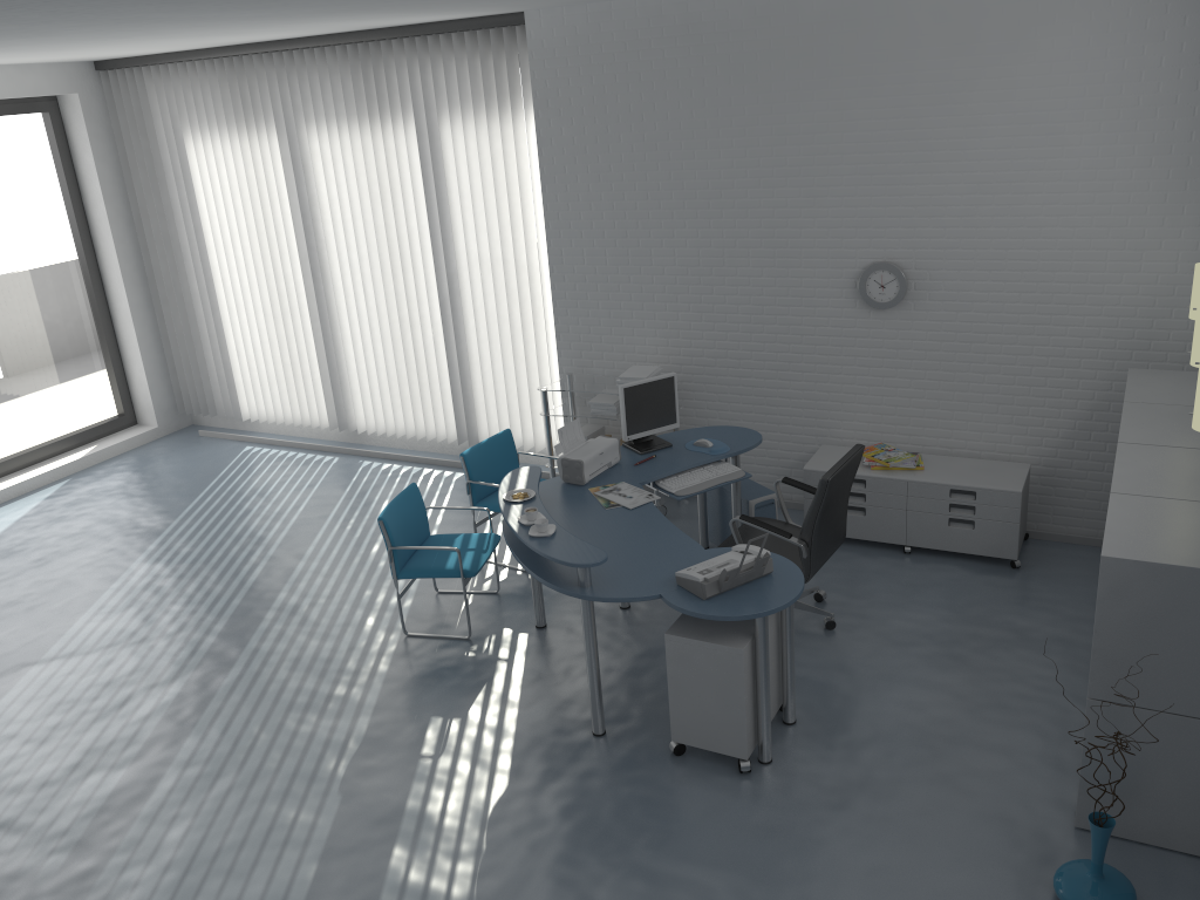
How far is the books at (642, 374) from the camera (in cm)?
679.7
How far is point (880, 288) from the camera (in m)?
6.06
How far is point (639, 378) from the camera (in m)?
6.80
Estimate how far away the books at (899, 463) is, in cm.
618.9
